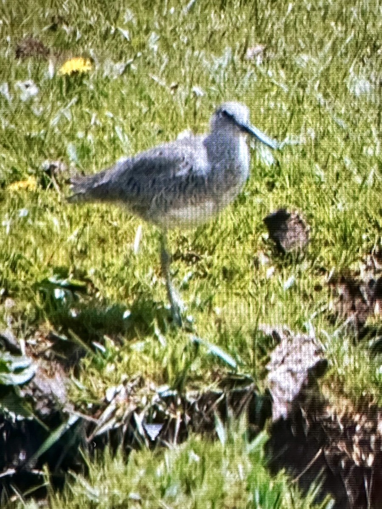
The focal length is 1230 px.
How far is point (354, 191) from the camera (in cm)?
159.4
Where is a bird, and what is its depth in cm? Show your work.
Position in the image: (180, 180)
Edges: (71, 202), (259, 130)
Size in pixels = sqrt((259 - 71)^2 + (202 - 130)^2) = 201 px
Physical size: about 26.0 cm
Distance from the camera = focal length * physical size / size in pixels = 1230 * 26.0 / 201 = 159.1 cm
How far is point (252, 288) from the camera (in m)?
1.552
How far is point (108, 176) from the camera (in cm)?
158.9
